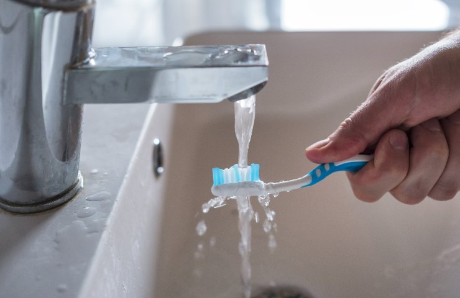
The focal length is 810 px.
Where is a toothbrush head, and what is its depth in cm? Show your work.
Position in the image: (237, 181)
Edge pixels: (214, 182), (262, 181)
Apparent span = √((262 − 214)² + (182 − 181)²) = 48 px
Actual span ≈ 2.9 cm
Depth = focal length × actual span ÷ apparent span = 810 × 2.9 ÷ 48 = 48.9 cm
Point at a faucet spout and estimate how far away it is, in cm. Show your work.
Position in the image: (168, 74)
Edge pixels: (66, 80), (265, 69)
Apparent span = √((265 − 66)² + (80 − 69)²) = 199 px
Actual span ≈ 10.4 cm
Depth = focal length × actual span ÷ apparent span = 810 × 10.4 ÷ 199 = 42.3 cm
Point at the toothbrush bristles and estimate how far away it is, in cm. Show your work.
Position in the image: (235, 174)
Edge pixels: (212, 177), (258, 171)
Apparent span = √((258 − 212)² + (177 − 171)²) = 46 px
Actual span ≈ 2.8 cm
Depth = focal length × actual span ÷ apparent span = 810 × 2.8 ÷ 46 = 49.3 cm
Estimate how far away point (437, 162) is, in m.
0.54
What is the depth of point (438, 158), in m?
0.54
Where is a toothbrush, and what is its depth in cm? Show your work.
Position in the image: (258, 187)
Edge pixels: (212, 187), (372, 158)
Apparent span = √((372 − 212)² + (187 − 158)²) = 163 px
Actual span ≈ 10.0 cm
Depth = focal length × actual span ÷ apparent span = 810 × 10.0 ÷ 163 = 49.7 cm
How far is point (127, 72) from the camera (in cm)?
41.6
